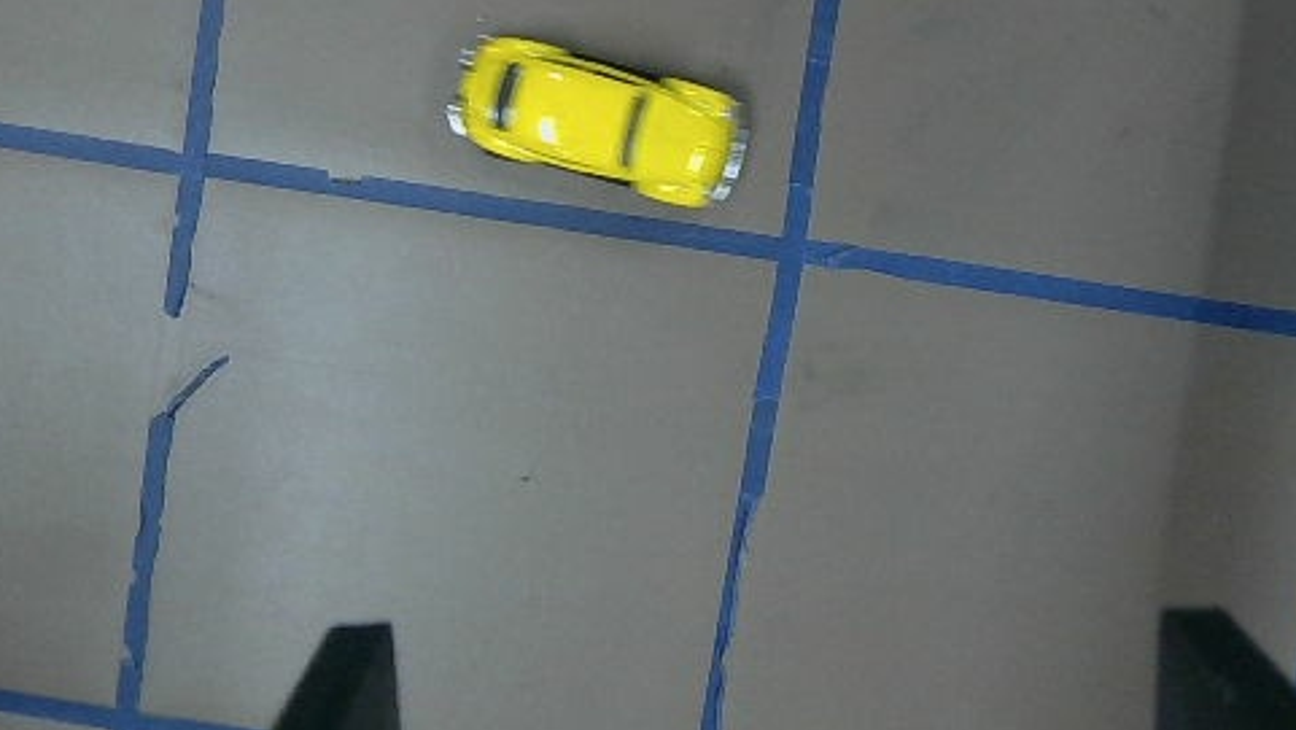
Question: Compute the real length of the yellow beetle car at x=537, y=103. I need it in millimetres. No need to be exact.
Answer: 115 mm

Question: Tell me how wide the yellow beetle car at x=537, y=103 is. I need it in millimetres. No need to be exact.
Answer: 43 mm

